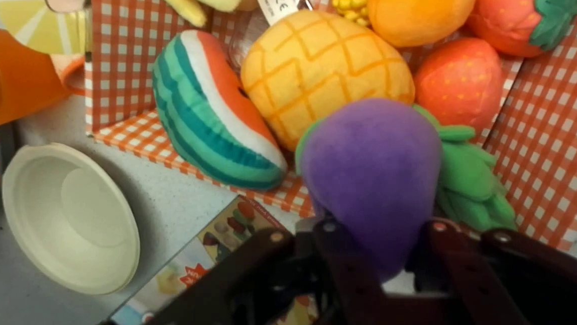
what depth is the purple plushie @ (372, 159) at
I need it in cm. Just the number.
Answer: 13.1
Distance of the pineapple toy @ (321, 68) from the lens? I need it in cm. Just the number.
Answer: 19.1
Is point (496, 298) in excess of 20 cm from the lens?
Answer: Nope
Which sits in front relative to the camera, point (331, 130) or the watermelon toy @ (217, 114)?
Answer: point (331, 130)
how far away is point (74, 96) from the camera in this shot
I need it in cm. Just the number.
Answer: 34.4
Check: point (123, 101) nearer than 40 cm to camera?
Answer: Yep
